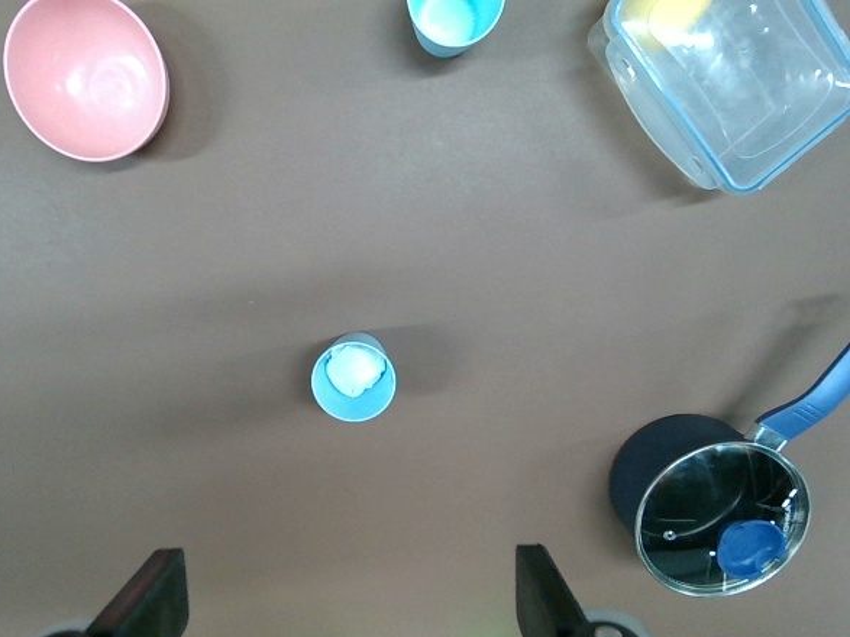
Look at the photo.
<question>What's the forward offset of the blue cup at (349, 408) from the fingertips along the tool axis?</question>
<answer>Around 37.6 cm.</answer>
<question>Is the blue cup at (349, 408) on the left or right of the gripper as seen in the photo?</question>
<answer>Left.</answer>
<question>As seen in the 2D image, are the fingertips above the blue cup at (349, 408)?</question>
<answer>No.</answer>
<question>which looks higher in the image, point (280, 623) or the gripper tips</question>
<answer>The gripper tips.</answer>
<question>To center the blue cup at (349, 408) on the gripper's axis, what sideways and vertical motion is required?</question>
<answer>2.5 cm left; 4.1 cm down.</answer>
